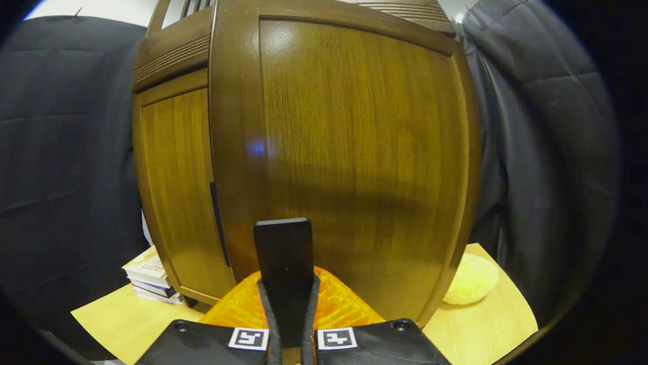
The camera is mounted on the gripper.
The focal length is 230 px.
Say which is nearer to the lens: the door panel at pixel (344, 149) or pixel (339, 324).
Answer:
Pixel (339, 324).
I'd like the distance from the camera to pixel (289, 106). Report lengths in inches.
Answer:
Around 5.4in.
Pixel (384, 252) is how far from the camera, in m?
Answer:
Around 0.172m.
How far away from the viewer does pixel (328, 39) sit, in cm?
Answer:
Around 13.2cm.
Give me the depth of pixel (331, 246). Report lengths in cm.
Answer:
Around 16.2cm.
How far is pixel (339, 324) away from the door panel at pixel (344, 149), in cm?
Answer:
Around 11.9cm.
